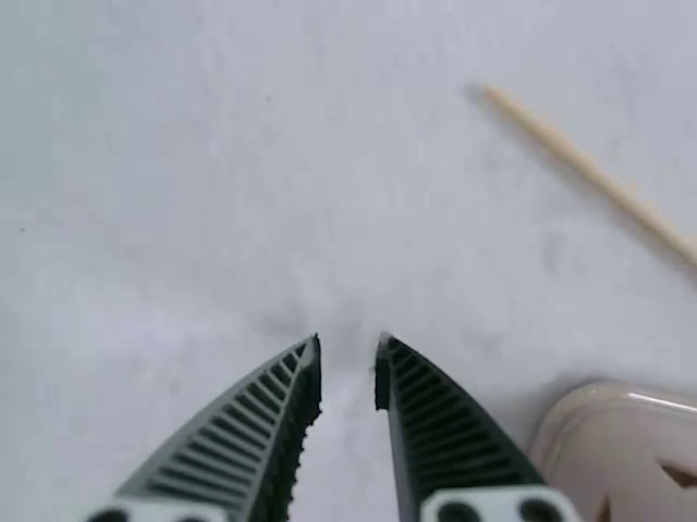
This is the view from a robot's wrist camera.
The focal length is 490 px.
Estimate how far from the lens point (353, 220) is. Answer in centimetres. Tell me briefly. Roughly 14.3 cm.
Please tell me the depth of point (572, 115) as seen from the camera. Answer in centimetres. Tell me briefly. About 13.8 cm from the camera.
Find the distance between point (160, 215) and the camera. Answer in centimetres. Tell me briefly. Somewhere near 14.0 cm.
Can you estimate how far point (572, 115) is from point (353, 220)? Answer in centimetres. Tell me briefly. Around 6.7 cm.
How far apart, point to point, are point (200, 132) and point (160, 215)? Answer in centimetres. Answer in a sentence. My estimate is 2.6 cm.
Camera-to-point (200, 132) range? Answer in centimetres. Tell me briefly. 13.5 cm or so.
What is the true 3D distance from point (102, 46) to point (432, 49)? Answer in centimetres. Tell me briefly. Best guess: 8.6 cm.
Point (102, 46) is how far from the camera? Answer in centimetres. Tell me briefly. Roughly 12.8 cm from the viewpoint.
